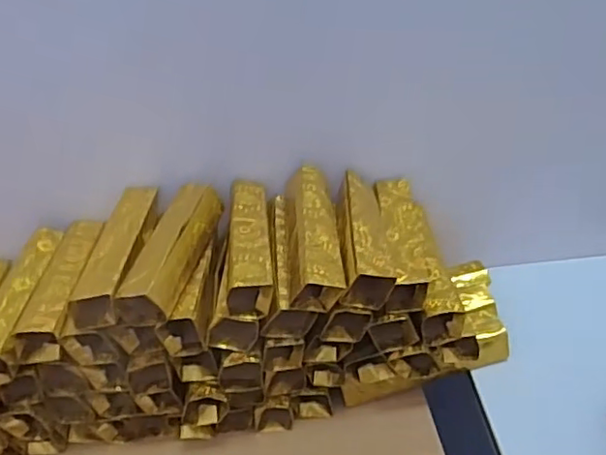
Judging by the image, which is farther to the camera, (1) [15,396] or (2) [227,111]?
(2) [227,111]

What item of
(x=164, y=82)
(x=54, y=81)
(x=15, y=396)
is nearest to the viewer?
(x=15, y=396)

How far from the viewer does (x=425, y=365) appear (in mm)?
443

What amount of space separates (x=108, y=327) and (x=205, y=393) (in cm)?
8.0

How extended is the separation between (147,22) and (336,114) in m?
0.385

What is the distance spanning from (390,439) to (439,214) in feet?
2.429

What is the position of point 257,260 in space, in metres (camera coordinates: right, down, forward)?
(-0.031, 0.022, 0.404)

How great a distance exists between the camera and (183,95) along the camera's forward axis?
1.133 m

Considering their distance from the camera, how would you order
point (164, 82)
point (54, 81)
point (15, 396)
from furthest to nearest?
1. point (164, 82)
2. point (54, 81)
3. point (15, 396)

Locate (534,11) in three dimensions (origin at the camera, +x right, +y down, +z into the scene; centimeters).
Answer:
(36.9, -34.5, 96.1)

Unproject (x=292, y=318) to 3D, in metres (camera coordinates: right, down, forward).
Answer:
(-0.007, 0.063, 0.417)

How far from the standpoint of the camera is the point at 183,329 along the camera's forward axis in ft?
1.346

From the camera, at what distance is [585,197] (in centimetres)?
92.8

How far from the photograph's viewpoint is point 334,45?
1.146 metres

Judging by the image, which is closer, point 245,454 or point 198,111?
point 245,454

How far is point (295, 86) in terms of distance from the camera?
3.852 feet

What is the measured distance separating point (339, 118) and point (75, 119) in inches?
19.04

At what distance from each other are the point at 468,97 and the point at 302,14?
0.344 metres

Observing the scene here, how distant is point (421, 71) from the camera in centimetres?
110.5

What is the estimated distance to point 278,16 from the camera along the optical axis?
3.720 ft

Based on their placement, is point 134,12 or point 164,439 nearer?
point 164,439

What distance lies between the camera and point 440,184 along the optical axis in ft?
3.684

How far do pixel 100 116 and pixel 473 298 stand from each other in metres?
0.790
